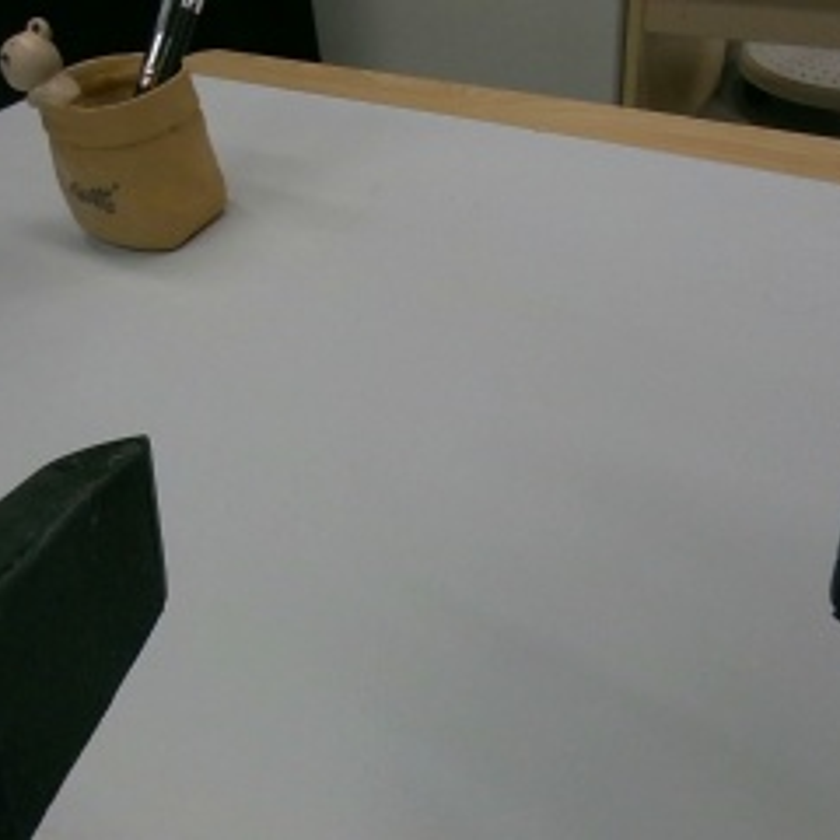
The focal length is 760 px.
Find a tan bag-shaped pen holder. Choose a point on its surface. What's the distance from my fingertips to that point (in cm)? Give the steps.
Where the fingertips would meet: pixel (489, 464), depth ≈ 11.2 cm
Tan bag-shaped pen holder: pixel (138, 176), depth ≈ 36.3 cm
Ahead = object depth − fingertip depth = 36.3 − 11.2 = 25.1 cm
Right of the fingertips ≈ -14.8 cm
Down from the fingertips ≈ -12.3 cm
Total distance = √(ahead² + right² + down²) = √(25.1² + (-14.8)² + (-12.3)²) = 31.6 cm
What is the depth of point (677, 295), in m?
0.319
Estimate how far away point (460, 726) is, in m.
0.195
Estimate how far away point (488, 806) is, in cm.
18.0
